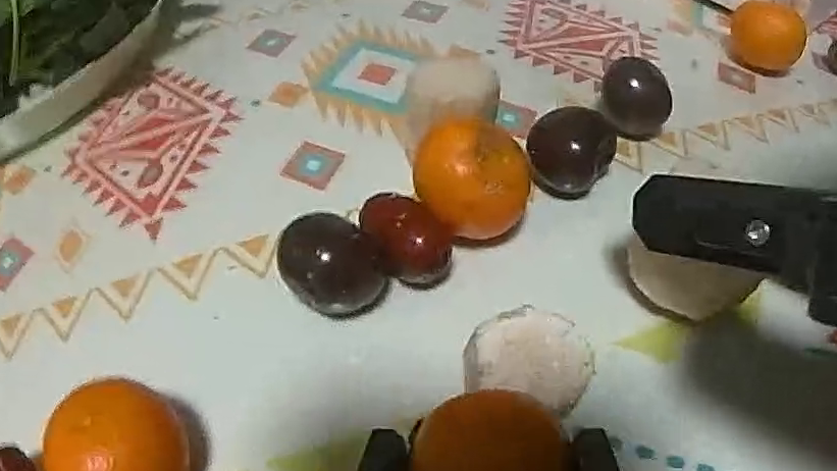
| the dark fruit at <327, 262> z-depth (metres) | 0.147 |
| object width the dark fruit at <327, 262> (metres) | 0.030 |
